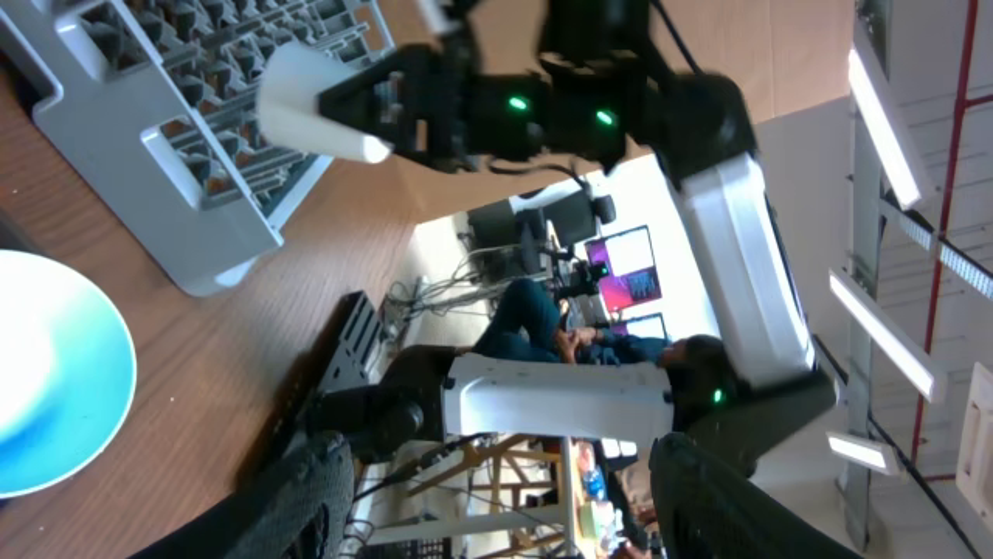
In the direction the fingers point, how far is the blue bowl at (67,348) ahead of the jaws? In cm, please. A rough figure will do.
17
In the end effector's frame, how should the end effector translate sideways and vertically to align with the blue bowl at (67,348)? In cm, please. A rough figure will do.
25 to the left / 9 down
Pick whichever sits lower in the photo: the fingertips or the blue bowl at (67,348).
the fingertips
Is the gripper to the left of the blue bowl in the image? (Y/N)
N
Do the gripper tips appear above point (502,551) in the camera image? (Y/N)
Y
